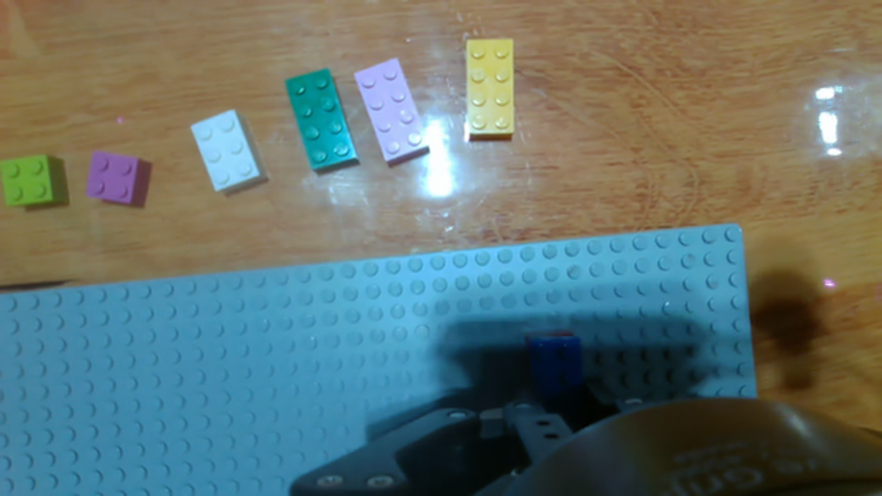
**Question:** How wide is the yellow block @ (488,53) from the gripper's point of view (cm)?
**Answer:** 1.6

